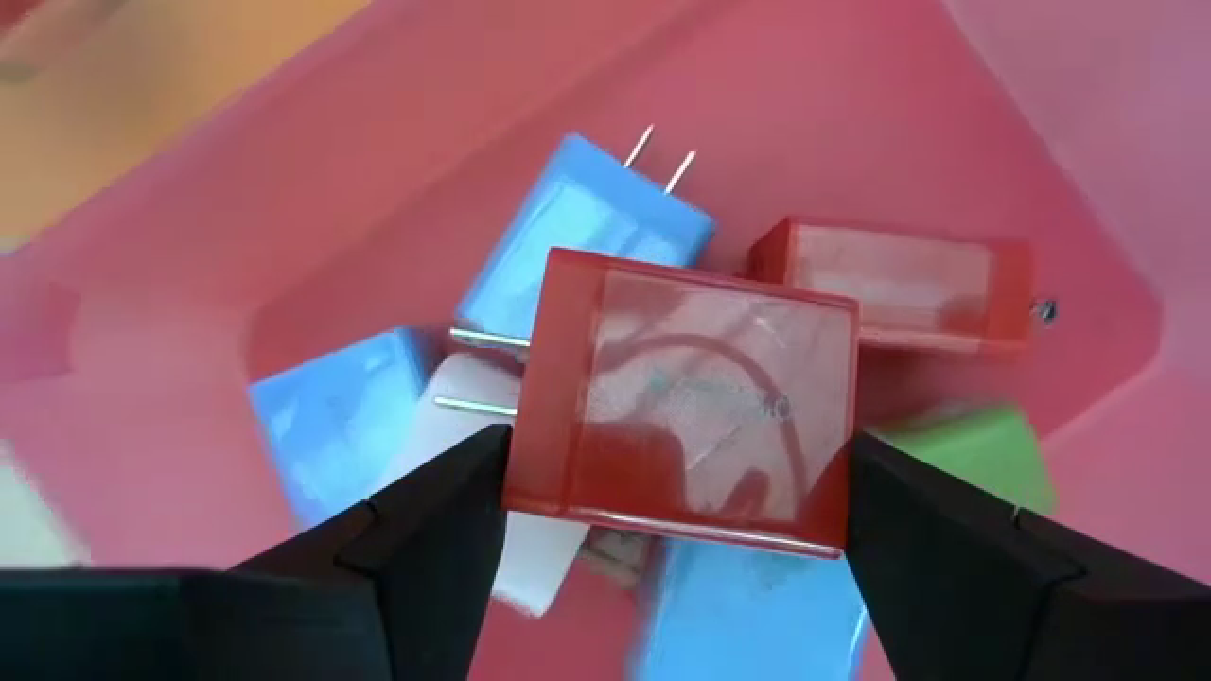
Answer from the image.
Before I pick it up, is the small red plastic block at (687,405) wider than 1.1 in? Yes
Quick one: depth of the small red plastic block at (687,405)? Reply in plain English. The range from the camera to the small red plastic block at (687,405) is 99 mm.
